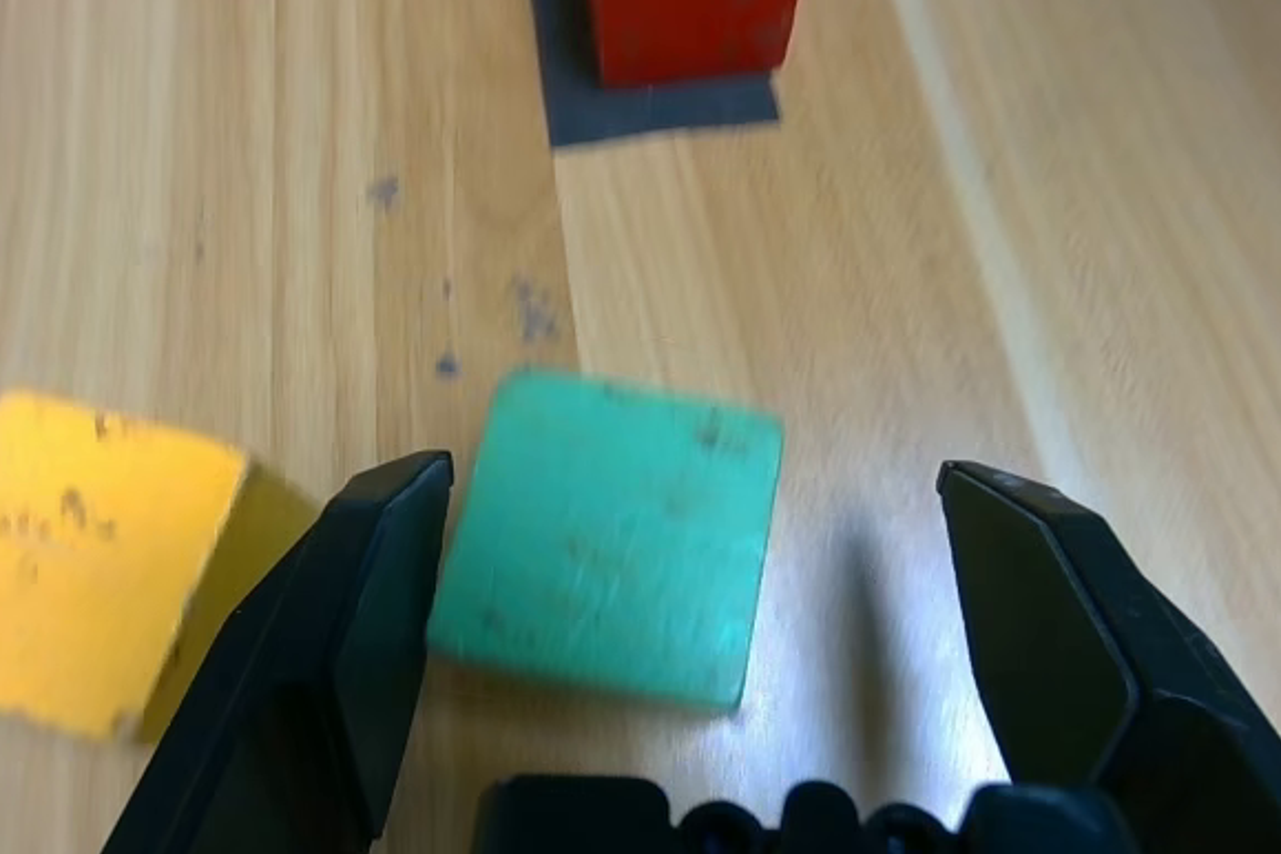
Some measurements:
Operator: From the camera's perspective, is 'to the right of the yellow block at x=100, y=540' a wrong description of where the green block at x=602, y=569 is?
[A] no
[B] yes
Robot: A
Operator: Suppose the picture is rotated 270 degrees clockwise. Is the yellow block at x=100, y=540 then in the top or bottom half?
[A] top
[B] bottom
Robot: B
